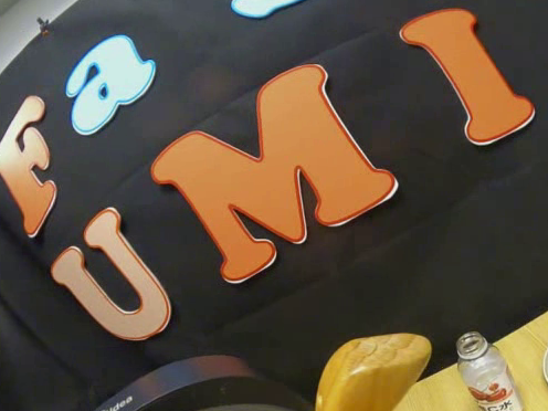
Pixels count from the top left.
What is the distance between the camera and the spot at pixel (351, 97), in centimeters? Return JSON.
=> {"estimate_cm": 58.2}
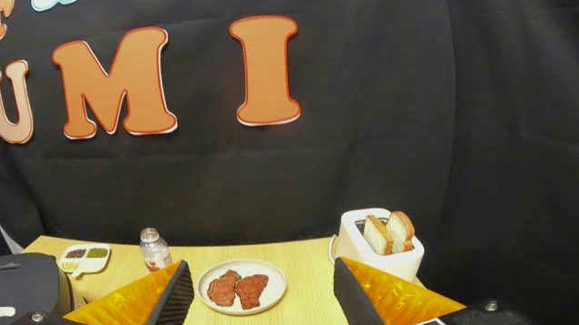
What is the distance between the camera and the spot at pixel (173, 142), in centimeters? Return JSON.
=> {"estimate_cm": 72.8}
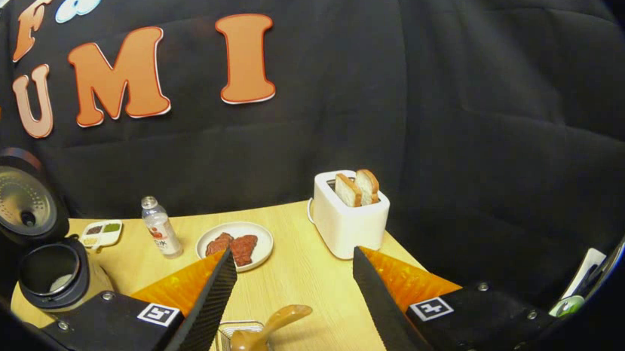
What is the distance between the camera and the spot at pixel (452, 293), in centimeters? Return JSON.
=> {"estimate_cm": 7.9}
